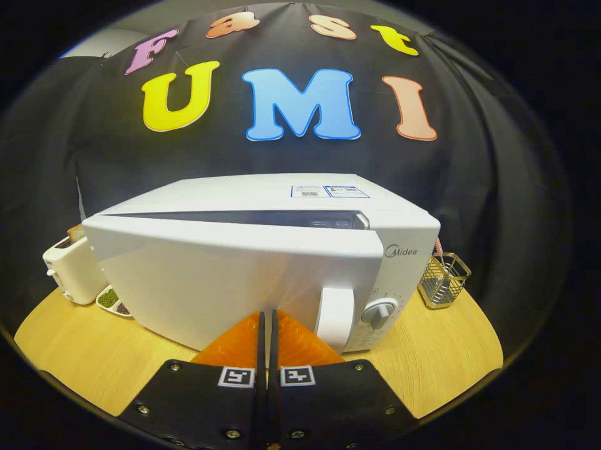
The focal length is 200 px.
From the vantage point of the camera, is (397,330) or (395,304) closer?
(395,304)

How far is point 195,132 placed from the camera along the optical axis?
522 millimetres

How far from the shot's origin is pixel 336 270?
11.5 centimetres

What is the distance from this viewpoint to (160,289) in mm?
150

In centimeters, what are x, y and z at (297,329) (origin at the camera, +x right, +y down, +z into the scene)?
(0.0, 7.3, 11.1)

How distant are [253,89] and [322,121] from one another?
242 millimetres

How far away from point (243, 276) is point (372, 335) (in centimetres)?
20.1

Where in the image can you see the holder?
(444, 280)

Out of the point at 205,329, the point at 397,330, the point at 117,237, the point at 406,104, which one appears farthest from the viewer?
the point at 406,104

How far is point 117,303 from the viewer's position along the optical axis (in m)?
0.275

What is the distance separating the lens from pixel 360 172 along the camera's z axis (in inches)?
22.85

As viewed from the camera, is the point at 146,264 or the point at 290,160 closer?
the point at 146,264

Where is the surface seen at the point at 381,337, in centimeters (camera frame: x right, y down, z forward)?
(11.5, 16.6, 21.8)

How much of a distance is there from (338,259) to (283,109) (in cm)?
58.0

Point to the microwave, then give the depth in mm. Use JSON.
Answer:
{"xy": [240, 275], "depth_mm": 124}

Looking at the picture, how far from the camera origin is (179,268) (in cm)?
13.0

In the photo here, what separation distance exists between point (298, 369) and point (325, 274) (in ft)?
0.211

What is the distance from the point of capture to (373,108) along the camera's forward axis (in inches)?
19.65

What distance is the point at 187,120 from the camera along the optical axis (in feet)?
1.652
